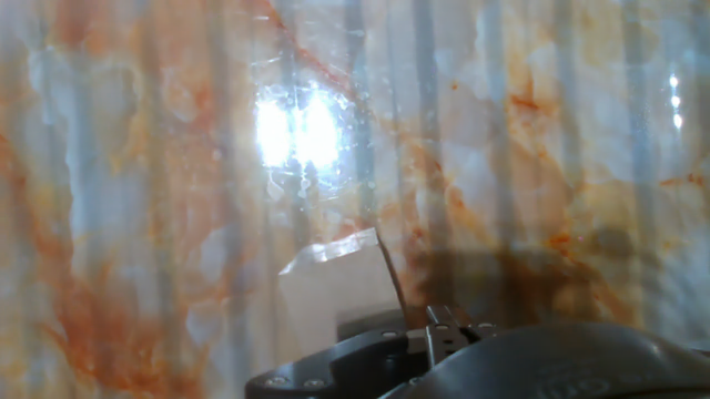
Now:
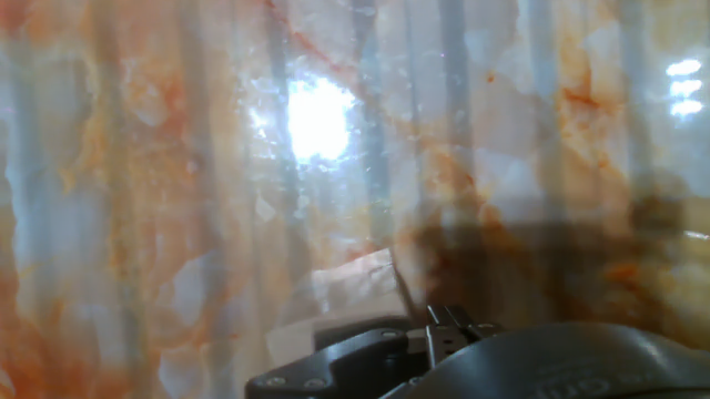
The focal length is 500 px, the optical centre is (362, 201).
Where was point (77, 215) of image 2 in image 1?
[123, 193]
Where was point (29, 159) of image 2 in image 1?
[84, 147]
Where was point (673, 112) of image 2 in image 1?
[598, 114]
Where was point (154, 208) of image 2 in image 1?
[186, 188]
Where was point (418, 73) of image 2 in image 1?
[398, 82]
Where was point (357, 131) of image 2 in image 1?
[349, 127]
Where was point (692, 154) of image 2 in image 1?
[613, 147]
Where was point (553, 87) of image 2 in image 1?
[503, 93]
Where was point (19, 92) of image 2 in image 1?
[77, 94]
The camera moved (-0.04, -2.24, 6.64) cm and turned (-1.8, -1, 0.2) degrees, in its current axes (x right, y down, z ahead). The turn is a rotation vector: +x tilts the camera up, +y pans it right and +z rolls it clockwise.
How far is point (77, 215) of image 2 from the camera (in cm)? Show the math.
In image 1: (123, 193)
Lens distortion: small
Corrected for the turn = (123, 193) rotated by (1.8, 1, -0.2) degrees = (133, 178)
Parallax in x = 133 - 77 = 56 px
Pixels from centre = 133 - 362 = -229 px
Depth = (focal length * move right - pixels from centre * move ahead) / parallax = (500 * (-0.04) - (-229) * 6.64) / 56 = (-20 - (-1520.56)) / 56 = 1500.56 / 56 = 26.8 cm
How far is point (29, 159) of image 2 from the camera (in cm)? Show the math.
In image 1: (84, 147)
Lens distortion: small
Corrected for the turn = (84, 147) rotated by (1.8, 1, -0.2) degrees = (94, 133)
Parallax in x = 94 - 29 = 65 px
Pixels from centre = 94 - 362 = -268 px
Depth = (focal length * move right - pixels from centre * move ahead) / parallax = (500 * (-0.04) - (-268) * 6.64) / 65 = (-20 - (-1779.52)) / 65 = 1759.52 / 65 = 27.1 cm
